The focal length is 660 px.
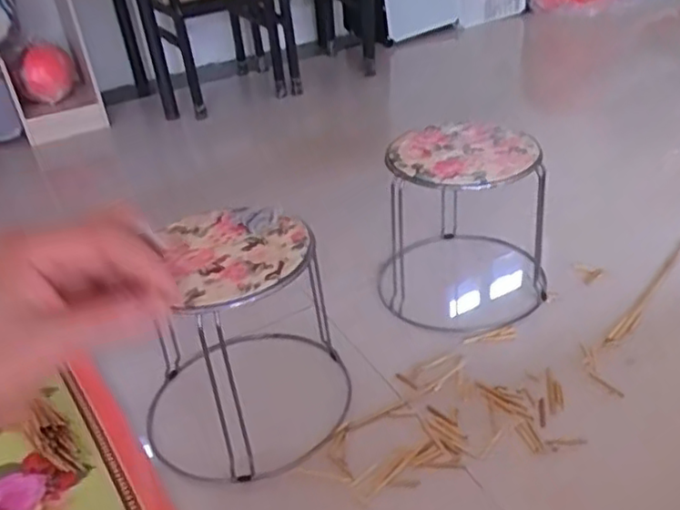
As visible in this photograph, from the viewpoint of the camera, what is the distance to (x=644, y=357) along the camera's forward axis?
1172 mm

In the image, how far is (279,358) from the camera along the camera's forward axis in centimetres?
130.0

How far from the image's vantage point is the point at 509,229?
1691mm

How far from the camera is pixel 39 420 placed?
3.607 ft

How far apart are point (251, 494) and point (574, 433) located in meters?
0.521

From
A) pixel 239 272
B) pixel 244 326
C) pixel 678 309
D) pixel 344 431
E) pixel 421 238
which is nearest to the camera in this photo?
pixel 239 272

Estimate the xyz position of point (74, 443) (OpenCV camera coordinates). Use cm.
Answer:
(-43.9, 31.1, 110.7)

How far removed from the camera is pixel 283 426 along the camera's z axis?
133.5cm

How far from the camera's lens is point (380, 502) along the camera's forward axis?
99.5 centimetres

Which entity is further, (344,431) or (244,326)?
(244,326)

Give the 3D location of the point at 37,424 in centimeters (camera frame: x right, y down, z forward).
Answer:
(-49.6, 27.9, 110.3)

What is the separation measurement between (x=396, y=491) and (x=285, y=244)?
1.384 feet

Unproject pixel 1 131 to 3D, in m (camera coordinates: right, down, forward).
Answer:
(-1.226, -0.448, 2.440)

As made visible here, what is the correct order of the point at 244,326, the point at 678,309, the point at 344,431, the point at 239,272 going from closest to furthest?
the point at 239,272 < the point at 344,431 < the point at 678,309 < the point at 244,326

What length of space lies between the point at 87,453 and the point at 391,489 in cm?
50.4

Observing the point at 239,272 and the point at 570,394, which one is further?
the point at 570,394

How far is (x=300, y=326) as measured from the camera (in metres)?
1.495

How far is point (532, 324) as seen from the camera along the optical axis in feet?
4.280

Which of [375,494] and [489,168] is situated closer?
[375,494]

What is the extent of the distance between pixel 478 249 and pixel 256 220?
31.85 inches

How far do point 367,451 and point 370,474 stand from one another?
0.046 meters

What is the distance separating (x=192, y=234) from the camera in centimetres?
112.7

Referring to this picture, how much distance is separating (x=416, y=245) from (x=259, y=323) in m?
0.477
